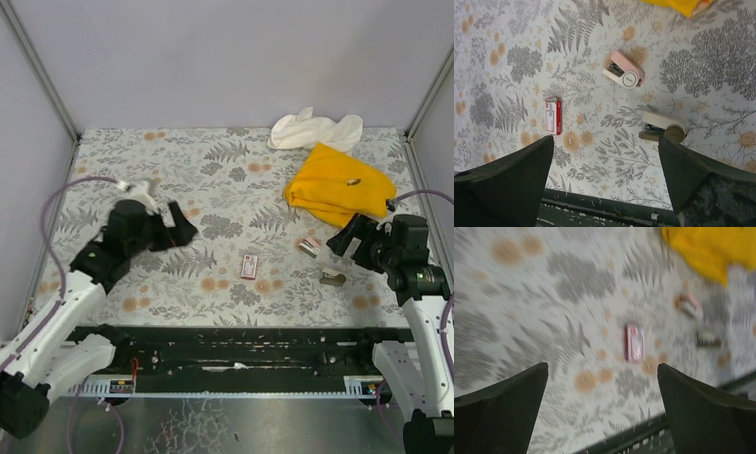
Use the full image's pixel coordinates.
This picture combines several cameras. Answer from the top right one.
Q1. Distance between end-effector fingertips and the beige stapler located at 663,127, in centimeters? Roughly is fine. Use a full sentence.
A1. Measured from the fingertips, the beige stapler located at 663,127 is 13 cm away.

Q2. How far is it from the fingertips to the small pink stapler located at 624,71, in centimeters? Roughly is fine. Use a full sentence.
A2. The gap from the gripper tips to the small pink stapler located at 624,71 is around 15 cm.

